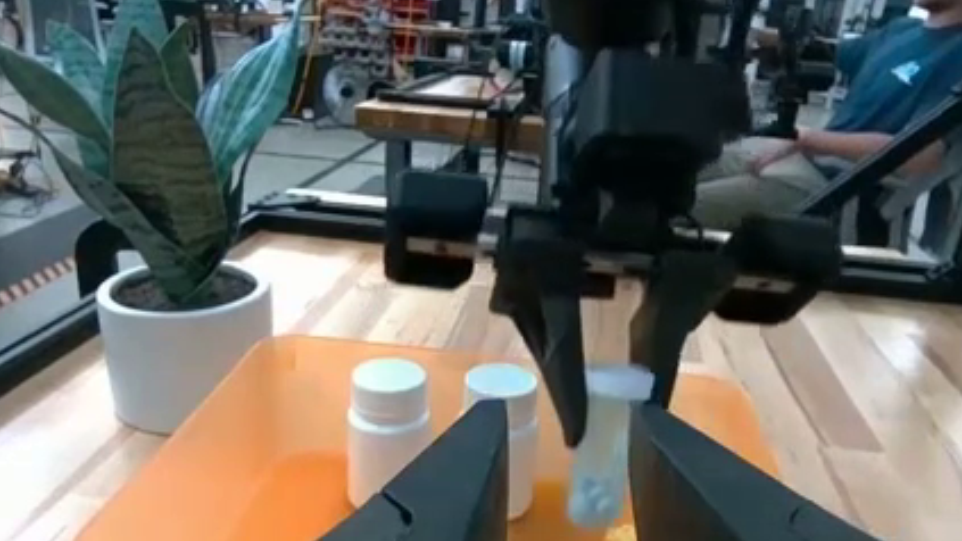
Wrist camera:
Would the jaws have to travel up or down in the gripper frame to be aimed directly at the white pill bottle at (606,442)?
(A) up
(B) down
(B) down
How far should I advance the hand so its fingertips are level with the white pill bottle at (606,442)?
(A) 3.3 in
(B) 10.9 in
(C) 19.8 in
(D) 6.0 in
(D) 6.0 in
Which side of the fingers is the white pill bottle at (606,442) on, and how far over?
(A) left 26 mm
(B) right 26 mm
(B) right 26 mm
